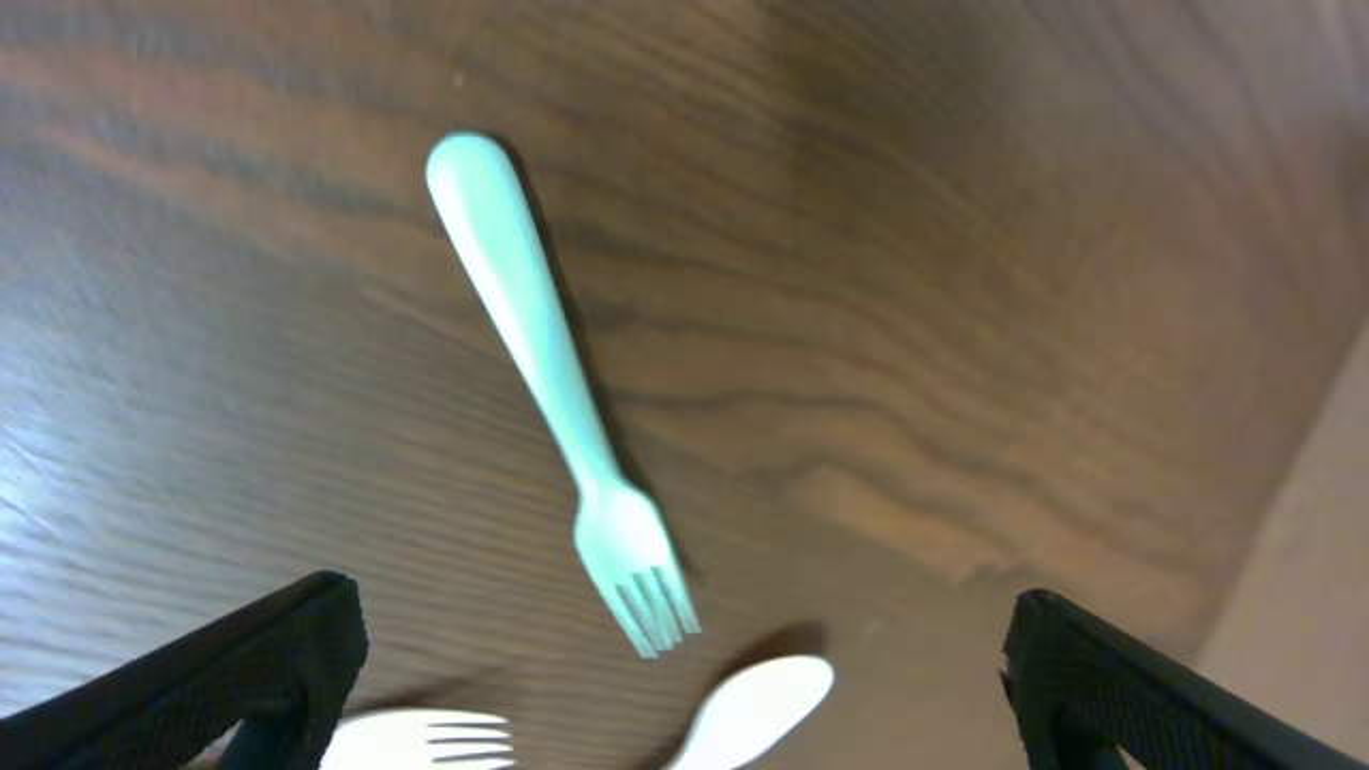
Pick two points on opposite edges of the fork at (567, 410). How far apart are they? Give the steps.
Actual size ≈ 17.0 cm
Opposite edges: (455, 135), (665, 648)
Apparent size = sqrt((665 - 455)^2 + (648 - 135)^2) = 554 px
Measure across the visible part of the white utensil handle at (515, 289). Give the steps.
Actual size ≈ 10.4 cm
Opposite edges: (456, 135), (592, 489)
Apparent size = sqrt((592 - 456)^2 + (489 - 135)^2) = 379 px
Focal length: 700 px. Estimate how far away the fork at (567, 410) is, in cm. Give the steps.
Distance = focal length * actual size / apparent size = 700 * 17.0 / 554 = 21.5 cm
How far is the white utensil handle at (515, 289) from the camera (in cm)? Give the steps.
Distance = focal length * actual size / apparent size = 700 * 10.4 / 379 = 19.2 cm
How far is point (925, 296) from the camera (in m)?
0.25
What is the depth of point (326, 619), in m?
0.09
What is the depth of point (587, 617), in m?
0.22
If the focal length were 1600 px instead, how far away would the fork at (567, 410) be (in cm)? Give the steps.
Distance = focal length * actual size / apparent size = 1600 * 17.0 / 554 = 49.1 cm
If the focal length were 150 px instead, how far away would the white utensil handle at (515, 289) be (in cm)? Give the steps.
Distance = focal length * actual size / apparent size = 150 * 10.4 / 379 = 4.1 cm
